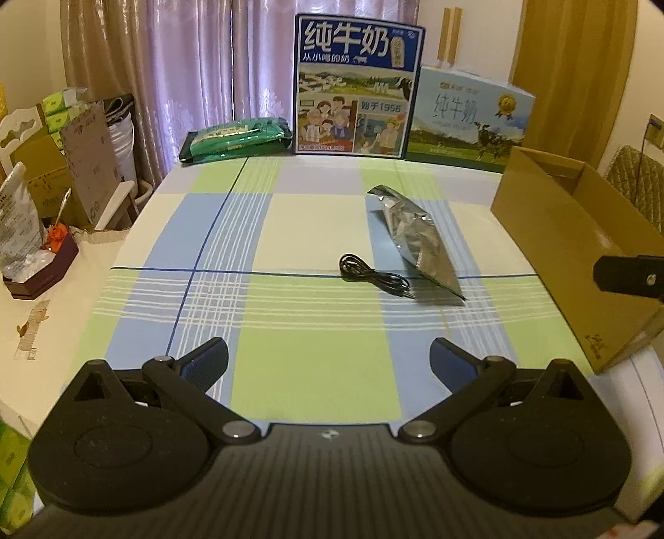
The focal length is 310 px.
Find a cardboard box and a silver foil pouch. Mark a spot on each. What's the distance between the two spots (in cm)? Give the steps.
Cardboard box: at (561, 212), depth: about 32.1 cm
Silver foil pouch: at (411, 227), depth: about 34.3 cm
Gap in the image plane: about 21.3 cm
Depth gap = 34.3 - 32.1 = 2.2 cm
Distance = sqrt(gap in the image plane^2 + depth gap^2) = sqrt(21.3^2 + 2.2^2) = 21.4 cm
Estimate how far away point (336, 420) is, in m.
0.238
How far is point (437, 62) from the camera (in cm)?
92.7
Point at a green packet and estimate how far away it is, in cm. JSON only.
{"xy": [252, 137], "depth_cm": 53.8}
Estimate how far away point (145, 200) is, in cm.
136.3
